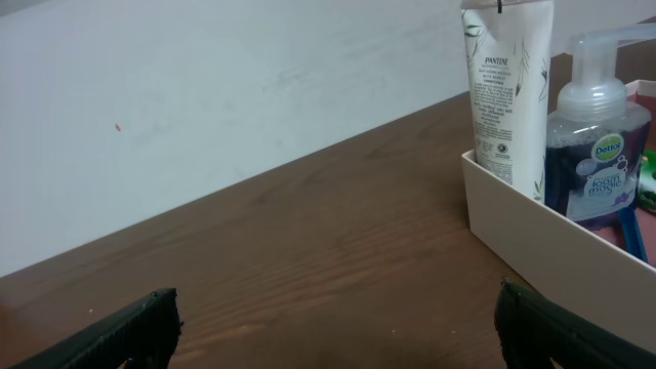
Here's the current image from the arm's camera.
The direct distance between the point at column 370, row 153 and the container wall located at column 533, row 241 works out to 34.0cm.
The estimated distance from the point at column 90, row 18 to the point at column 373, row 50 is 43.2cm.
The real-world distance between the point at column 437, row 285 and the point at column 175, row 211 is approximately 48.6cm.
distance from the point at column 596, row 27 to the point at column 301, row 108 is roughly 61.4cm
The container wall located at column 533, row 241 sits 24.2cm from the camera.
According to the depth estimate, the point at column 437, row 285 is 30.3cm from the camera.
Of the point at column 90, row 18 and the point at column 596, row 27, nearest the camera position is the point at column 90, row 18.
